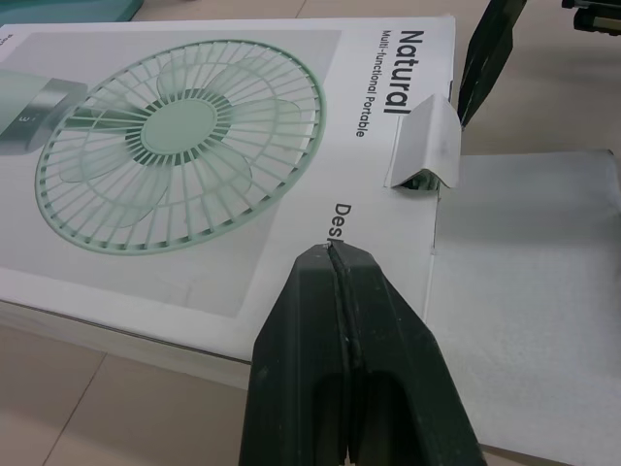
Between the point at (130, 174) and the point at (581, 313), which is at greater depth?
point at (581, 313)
What's the length of the vector from the point at (160, 63) to the point at (581, 313)? I need it in metres. Number only.
0.214
Could you work out the distance between the point at (130, 174) and the point at (407, 212)? I need it in metres. Number only.
0.098
